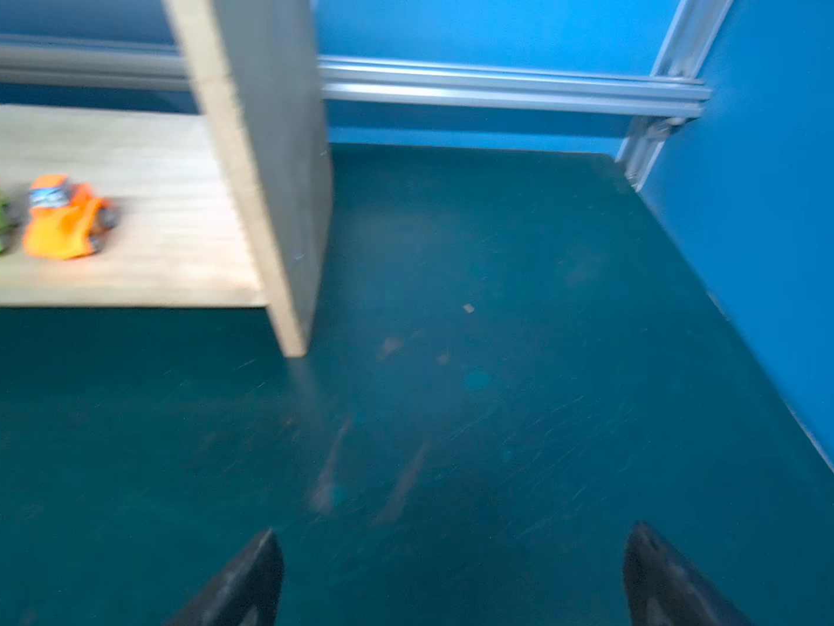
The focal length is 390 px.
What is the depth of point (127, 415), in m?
0.246
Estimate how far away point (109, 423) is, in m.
0.242
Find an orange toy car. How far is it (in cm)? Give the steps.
Location: (72, 215)
Endpoints: (67, 258), (75, 184)
Span in pixels = sqrt((75 - 67)^2 + (258 - 184)^2) = 74 px
Actual span: about 4.3 cm
Depth = focal length * actual span / span in pixels = 390 * 4.3 / 74 = 22.7 cm
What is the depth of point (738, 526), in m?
0.240
